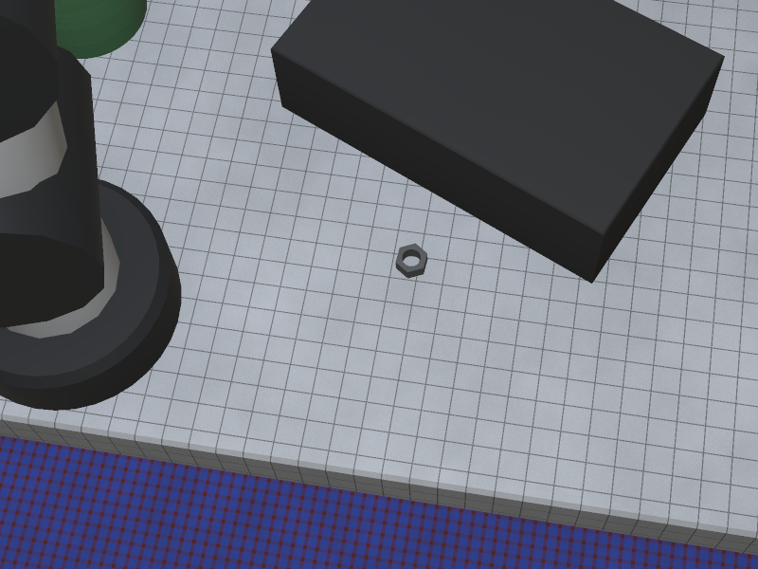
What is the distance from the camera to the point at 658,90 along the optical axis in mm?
577

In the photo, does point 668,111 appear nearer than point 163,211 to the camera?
Yes

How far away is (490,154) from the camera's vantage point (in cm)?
56.7

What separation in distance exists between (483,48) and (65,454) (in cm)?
105.7

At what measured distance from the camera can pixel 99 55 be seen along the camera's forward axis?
25.78 inches

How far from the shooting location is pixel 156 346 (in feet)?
1.884

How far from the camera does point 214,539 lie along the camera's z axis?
147.3 cm

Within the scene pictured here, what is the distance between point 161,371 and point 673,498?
0.225 m

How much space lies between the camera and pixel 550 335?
58.5 cm

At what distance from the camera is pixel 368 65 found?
588mm

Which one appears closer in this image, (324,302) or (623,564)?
(324,302)

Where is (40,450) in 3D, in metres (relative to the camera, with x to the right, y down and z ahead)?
(-0.386, 0.189, 1.524)

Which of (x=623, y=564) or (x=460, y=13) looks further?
(x=623, y=564)

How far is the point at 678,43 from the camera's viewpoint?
58.6 cm

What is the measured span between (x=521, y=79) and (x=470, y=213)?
67 mm

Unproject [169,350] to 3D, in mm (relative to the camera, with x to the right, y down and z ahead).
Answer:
(-92, 29, 589)

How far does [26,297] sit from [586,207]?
0.746ft
